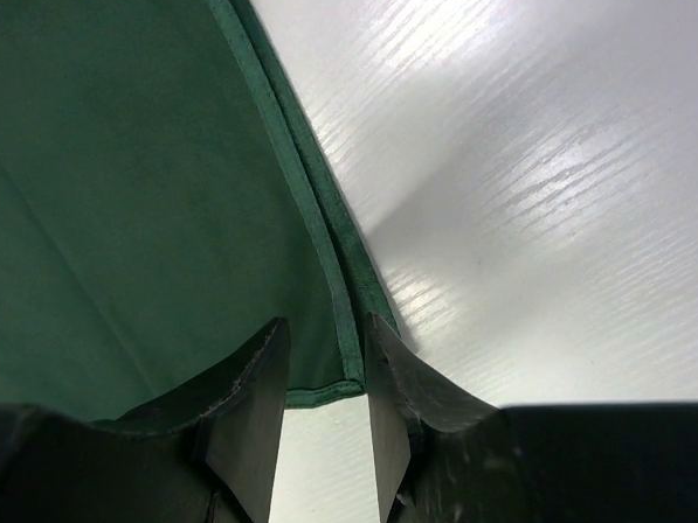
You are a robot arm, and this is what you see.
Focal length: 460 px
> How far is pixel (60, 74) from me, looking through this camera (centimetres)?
Looks like 17.8cm.
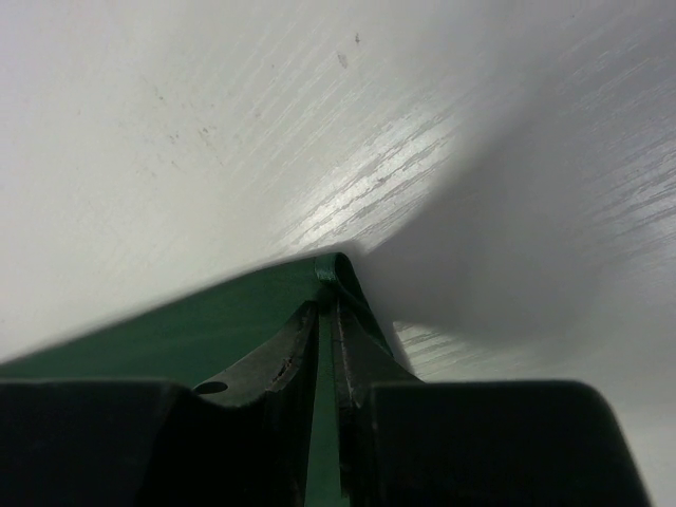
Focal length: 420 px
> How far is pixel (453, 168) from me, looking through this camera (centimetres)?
Looks like 11.4cm.
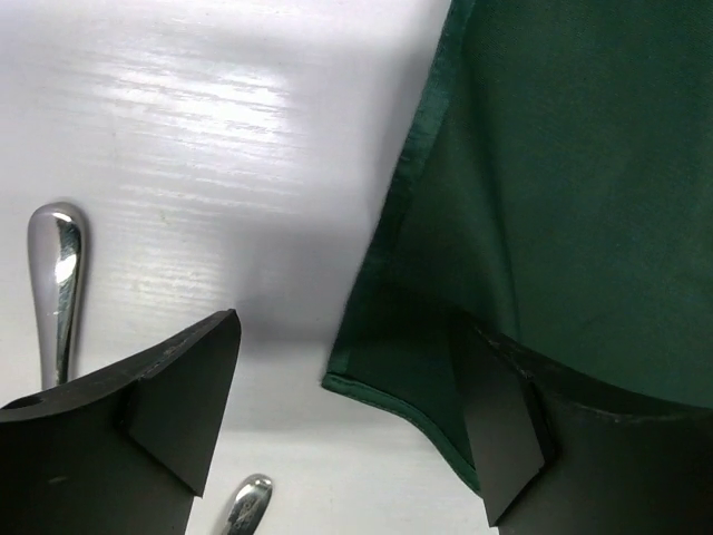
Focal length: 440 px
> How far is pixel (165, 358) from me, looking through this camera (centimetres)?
Looks like 10.1cm.
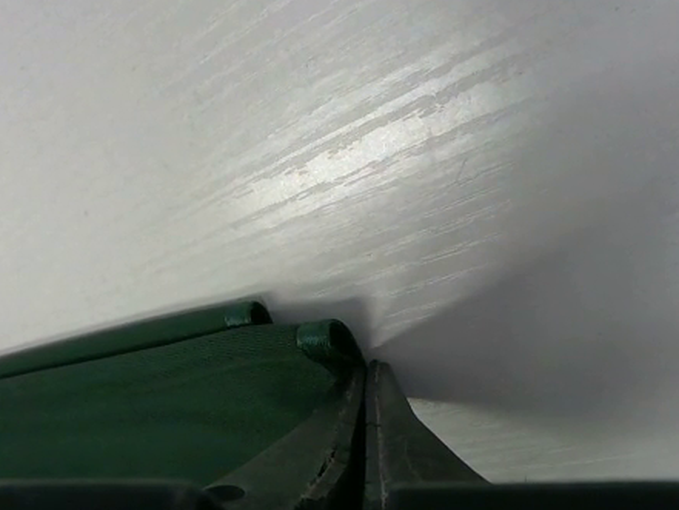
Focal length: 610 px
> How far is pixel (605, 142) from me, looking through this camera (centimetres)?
Looks like 11.0cm.
